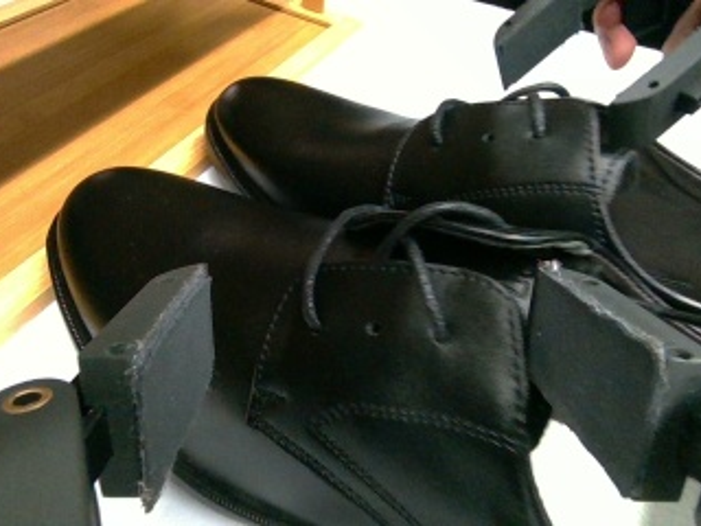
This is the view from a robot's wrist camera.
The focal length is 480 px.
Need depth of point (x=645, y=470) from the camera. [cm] about 6.5 cm
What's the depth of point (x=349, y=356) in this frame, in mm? about 130 mm
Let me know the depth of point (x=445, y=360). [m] about 0.119 m
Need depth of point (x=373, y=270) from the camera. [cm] about 13.4 cm
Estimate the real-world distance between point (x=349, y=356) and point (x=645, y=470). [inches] about 3.0 in
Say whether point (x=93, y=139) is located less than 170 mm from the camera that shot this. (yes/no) no
